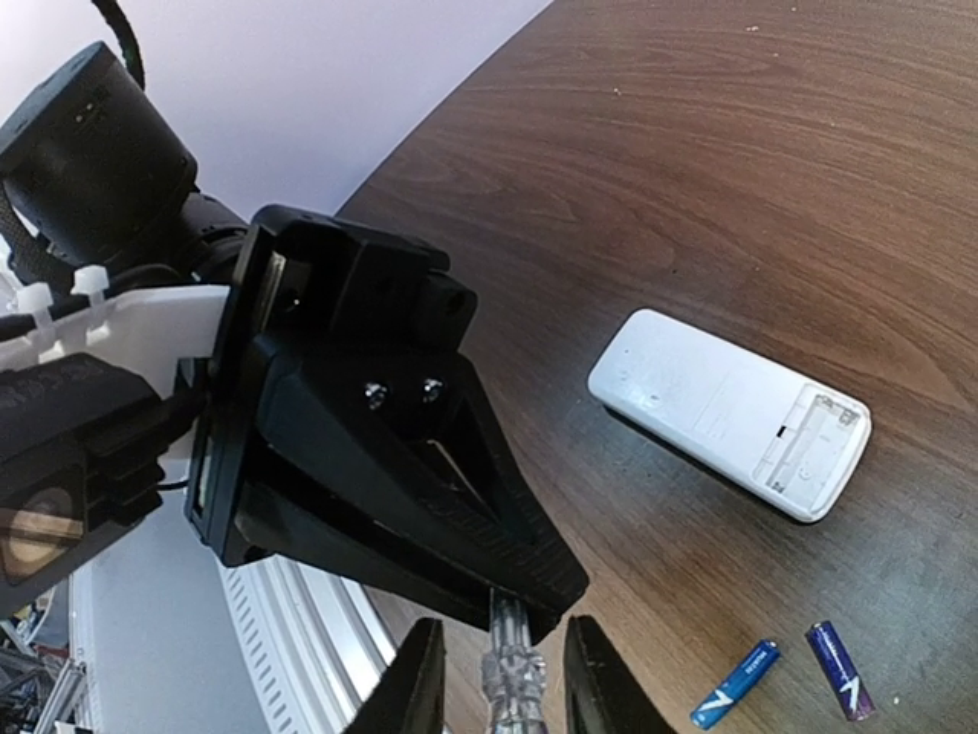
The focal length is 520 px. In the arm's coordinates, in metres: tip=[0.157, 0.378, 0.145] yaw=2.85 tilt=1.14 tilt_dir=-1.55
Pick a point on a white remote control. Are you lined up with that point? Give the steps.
White remote control: pixel (783, 435)
Spot straight below the gripper: (505, 641)
Error right in the image ≈ 0.060 m
Error up in the image ≈ 0.076 m
Image right, in the arm's axes = (cos(yaw), sin(yaw)) = (cos(2.85), sin(2.85)) = (-0.958, 0.287)
Image up, in the arm's axes = (-sin(yaw), cos(yaw)) = (-0.287, -0.958)
Move = error right × image right + error up × image up = 0.060 × (-0.958, 0.287) + 0.076 × (-0.287, -0.958) = (-0.079, -0.056) m
Goal = tip + move = (0.157, 0.378) + (-0.079, -0.056) = (0.078, 0.322) m
Distance to move = √((-0.079)² + (-0.056)²) = 0.097 m
Lined up (within 0.02 m)? 0.097 ≥ 0.02, so no
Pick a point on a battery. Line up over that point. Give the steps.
Battery: pixel (752, 669)
Spot straight below the gripper: (505, 641)
Error right in the image ≈ 0.028 m
Error up in the image ≈ -0.011 m
Image right, in the arm's axes = (cos(yaw), sin(yaw)) = (cos(2.85), sin(2.85)) = (-0.958, 0.287)
Image up, in the arm's axes = (-sin(yaw), cos(yaw)) = (-0.287, -0.958)
Move = error right × image right + error up × image up = 0.028 × (-0.958, 0.287) + (-0.011) × (-0.287, -0.958) = (-0.024, 0.019) m
Goal = tip + move = (0.157, 0.378) + (-0.024, 0.019) = (0.133, 0.397) m
Distance to move = √((-0.024)² + 0.019²) = 0.031 m
Lined up before the move (within 0.02 m)? 0.031 ≥ 0.02, so no
